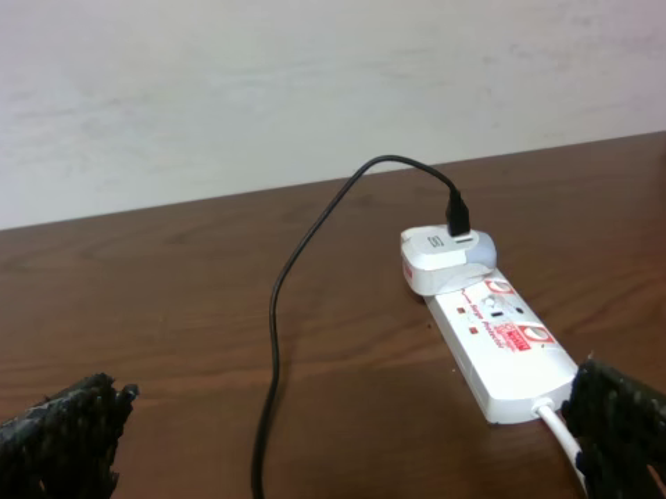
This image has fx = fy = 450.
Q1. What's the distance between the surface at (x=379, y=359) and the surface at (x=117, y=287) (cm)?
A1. In the real scene, the surface at (x=379, y=359) and the surface at (x=117, y=287) are separated by 28.2 centimetres, point to point.

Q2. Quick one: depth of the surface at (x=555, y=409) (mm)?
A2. The camera sees the surface at (x=555, y=409) at a depth of 263 millimetres.

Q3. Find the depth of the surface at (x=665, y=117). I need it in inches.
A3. Looking through the camera, the surface at (x=665, y=117) is about 25.2 inches away.

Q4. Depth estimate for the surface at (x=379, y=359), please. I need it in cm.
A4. The surface at (x=379, y=359) appears at a camera distance of 33.3 centimetres.

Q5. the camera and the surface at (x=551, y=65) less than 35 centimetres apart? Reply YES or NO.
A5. NO

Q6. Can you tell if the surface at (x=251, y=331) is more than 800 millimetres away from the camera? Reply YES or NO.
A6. NO

